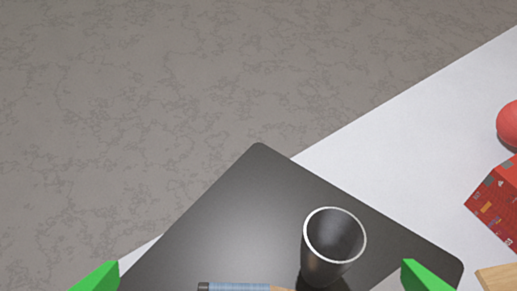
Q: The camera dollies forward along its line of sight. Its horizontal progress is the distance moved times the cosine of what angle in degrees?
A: 49
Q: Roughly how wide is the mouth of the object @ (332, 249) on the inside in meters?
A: 0.05
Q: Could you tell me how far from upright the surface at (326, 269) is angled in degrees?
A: 5
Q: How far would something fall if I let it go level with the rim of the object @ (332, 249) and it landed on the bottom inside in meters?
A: 0.07
